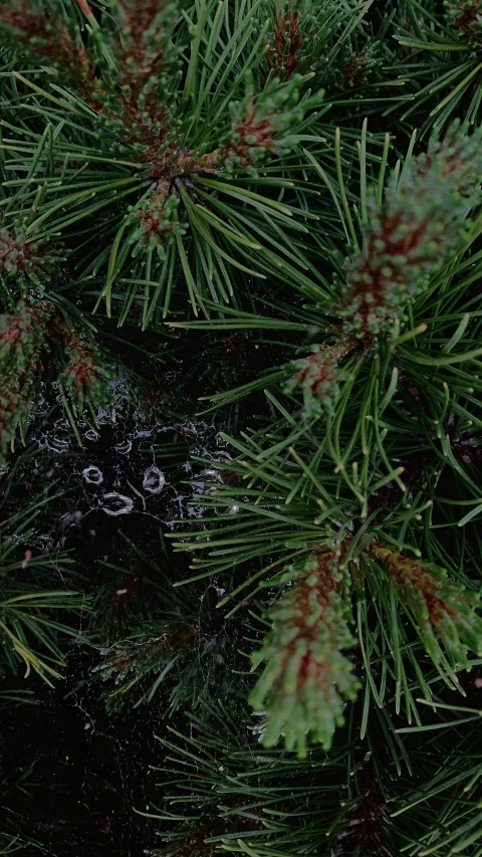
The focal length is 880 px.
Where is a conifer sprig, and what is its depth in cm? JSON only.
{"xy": [306, 658], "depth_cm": 21.4}
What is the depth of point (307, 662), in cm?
21.3
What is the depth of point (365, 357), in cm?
28.4
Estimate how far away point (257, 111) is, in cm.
23.5
